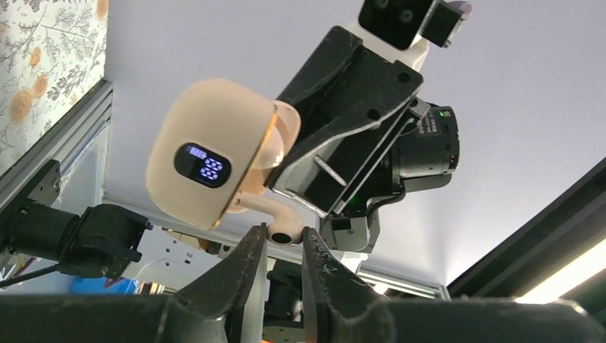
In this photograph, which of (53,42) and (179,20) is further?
(179,20)

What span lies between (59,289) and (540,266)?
7.369ft

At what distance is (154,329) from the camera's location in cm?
3.1

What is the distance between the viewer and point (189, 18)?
1.955 ft

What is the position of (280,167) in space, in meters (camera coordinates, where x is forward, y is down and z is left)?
(0.153, -0.002, 0.010)

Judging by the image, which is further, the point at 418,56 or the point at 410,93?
the point at 418,56

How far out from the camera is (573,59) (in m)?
0.631

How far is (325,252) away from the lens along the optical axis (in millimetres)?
108

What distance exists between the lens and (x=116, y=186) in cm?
81.0

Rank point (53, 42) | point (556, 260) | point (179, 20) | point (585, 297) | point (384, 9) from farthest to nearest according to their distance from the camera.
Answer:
1. point (556, 260)
2. point (585, 297)
3. point (179, 20)
4. point (53, 42)
5. point (384, 9)

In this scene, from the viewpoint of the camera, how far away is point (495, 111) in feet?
2.274

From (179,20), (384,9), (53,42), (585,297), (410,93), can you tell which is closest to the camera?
(410,93)

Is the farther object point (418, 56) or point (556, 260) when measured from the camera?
point (556, 260)

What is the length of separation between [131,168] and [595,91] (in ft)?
2.974

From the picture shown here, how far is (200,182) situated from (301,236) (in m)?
0.044

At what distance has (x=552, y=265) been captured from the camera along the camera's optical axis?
197.2 centimetres

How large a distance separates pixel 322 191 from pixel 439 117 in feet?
0.450

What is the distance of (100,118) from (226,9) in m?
0.299

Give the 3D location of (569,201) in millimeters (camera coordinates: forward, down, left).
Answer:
(1979, 160, -1410)

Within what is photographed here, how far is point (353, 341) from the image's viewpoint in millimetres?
44

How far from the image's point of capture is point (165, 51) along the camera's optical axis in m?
0.628

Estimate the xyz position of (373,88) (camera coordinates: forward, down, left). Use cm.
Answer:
(21.2, -4.7, -4.0)

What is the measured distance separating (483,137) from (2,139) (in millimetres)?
757
